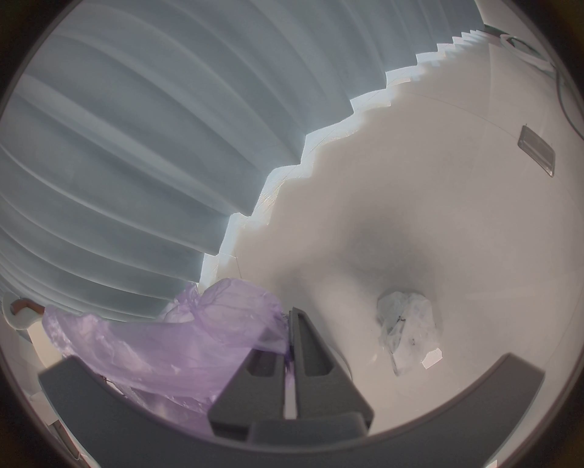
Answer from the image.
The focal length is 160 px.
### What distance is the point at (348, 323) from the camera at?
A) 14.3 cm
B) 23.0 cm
B

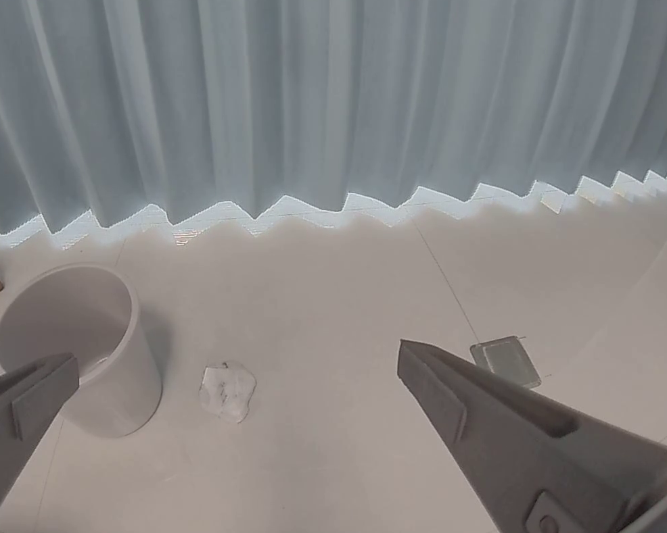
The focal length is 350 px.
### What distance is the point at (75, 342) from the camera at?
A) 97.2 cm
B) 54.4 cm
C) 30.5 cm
B

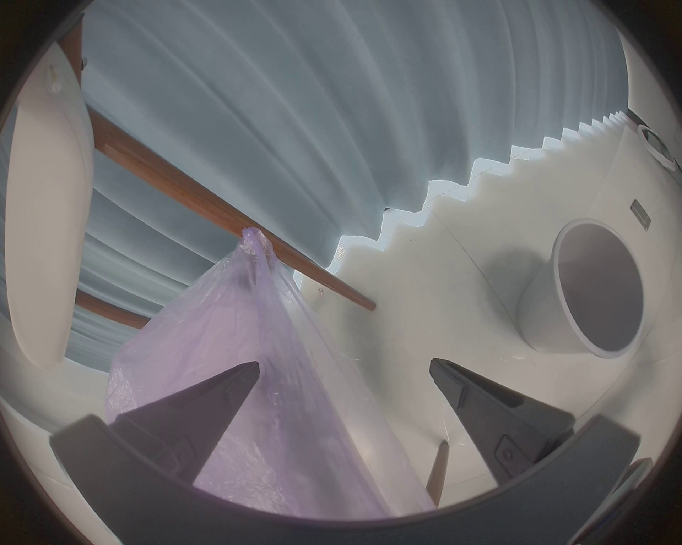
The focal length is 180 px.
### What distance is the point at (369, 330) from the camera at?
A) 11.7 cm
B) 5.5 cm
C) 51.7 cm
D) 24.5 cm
C

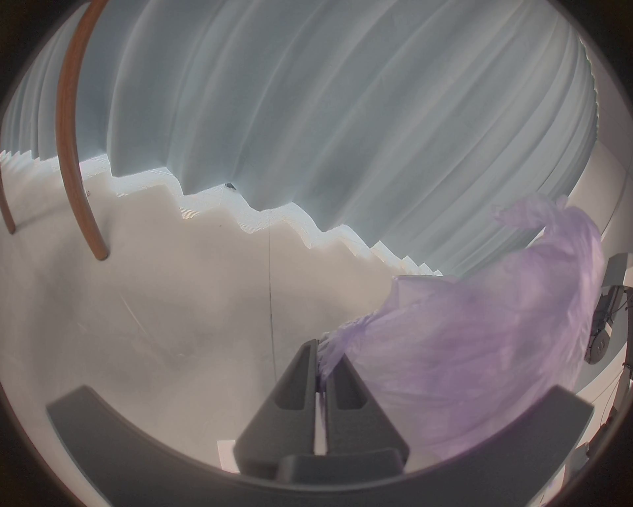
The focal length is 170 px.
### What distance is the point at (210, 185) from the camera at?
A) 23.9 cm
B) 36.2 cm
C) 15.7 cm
B

